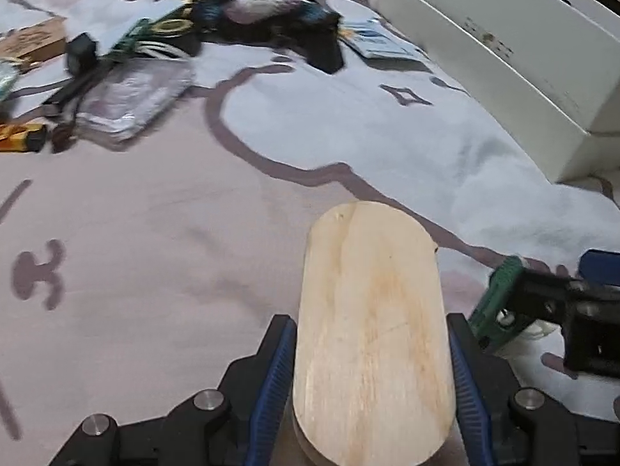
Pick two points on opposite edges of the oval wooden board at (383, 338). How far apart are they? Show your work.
Actual size ≈ 4.1 cm
Opposite edges: (296, 348), (447, 331)
Size in pixels = √((447 − 296)² + (348 − 331)²) = 152 px
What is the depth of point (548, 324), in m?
0.175
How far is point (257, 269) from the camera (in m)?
0.156
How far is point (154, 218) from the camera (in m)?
0.158
